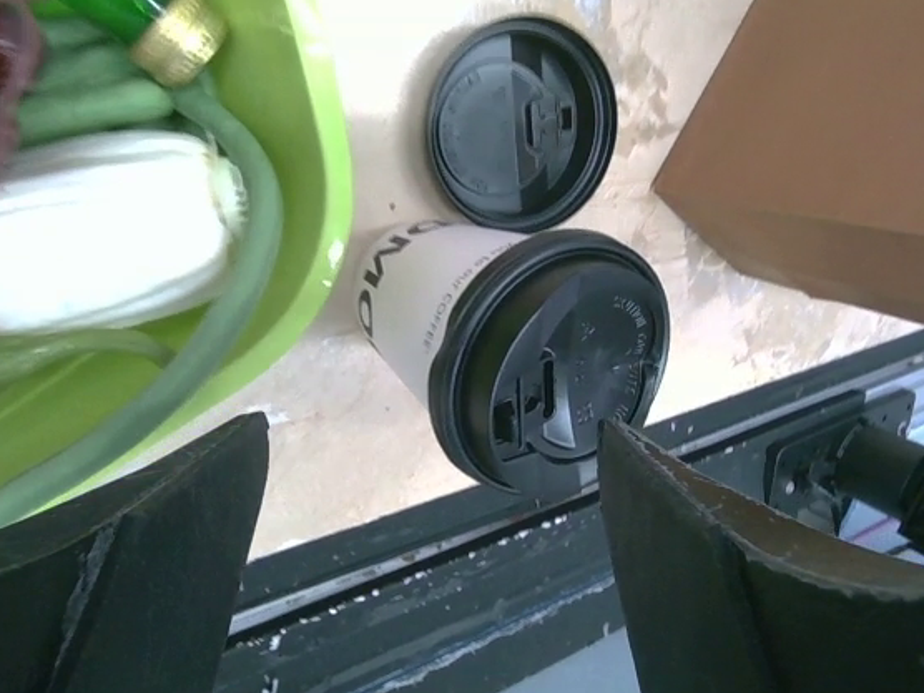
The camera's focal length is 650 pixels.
Operator: After going 4 inches forward, am I still short of the brown bag near (826, 165)?
Robot: Yes
Operator: Say the depth of the lid near (524, 107). Give it in inches.
Robot: 11.4 inches
Operator: For alignment with the lid near (524, 107), would you move the gripper left or right?
Robot: Right
Operator: Left or right: where is the brown bag near (826, 165) relative to the jaws?
Robot: Right
